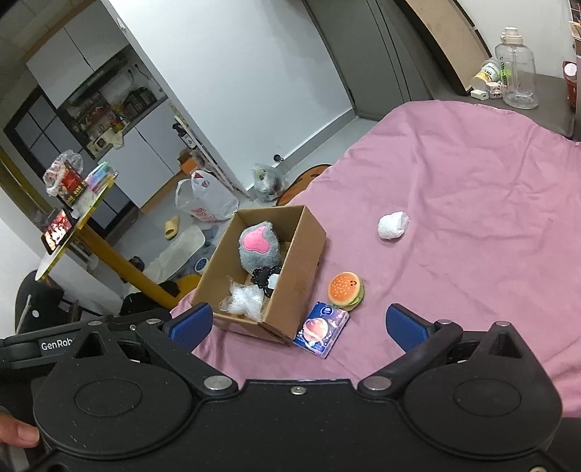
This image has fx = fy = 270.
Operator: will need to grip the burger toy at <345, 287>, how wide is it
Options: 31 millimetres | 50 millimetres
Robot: 50 millimetres
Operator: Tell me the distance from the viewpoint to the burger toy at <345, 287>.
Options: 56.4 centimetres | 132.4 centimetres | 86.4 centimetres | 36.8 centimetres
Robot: 36.8 centimetres
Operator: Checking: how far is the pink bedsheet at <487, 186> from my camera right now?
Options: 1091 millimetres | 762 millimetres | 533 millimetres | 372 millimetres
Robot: 372 millimetres
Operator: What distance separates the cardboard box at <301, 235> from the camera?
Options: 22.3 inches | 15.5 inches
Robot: 15.5 inches
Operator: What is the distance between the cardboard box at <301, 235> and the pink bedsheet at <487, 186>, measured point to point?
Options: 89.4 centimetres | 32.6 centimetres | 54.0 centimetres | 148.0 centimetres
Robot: 32.6 centimetres
